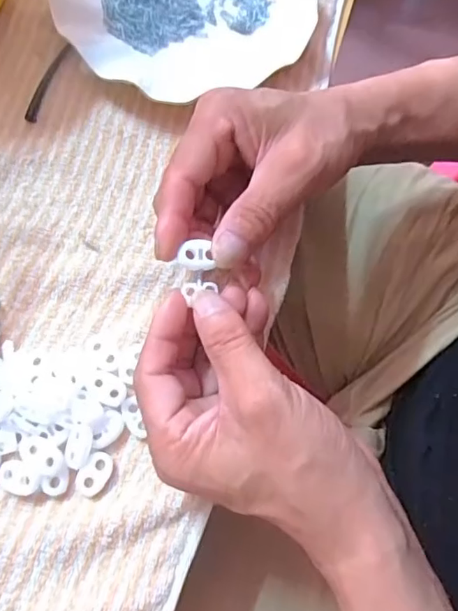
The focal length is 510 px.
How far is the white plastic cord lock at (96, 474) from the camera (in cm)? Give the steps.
Endpoints: (107, 453), (81, 494)
Actual span ~ 2.5 cm
Span in the image = sqrt((107 - 81)**2 + (494 - 453)**2) = 49 px
Distance = focal length * actual span / span in the image = 510 * 2.5 / 49 = 26.0 cm
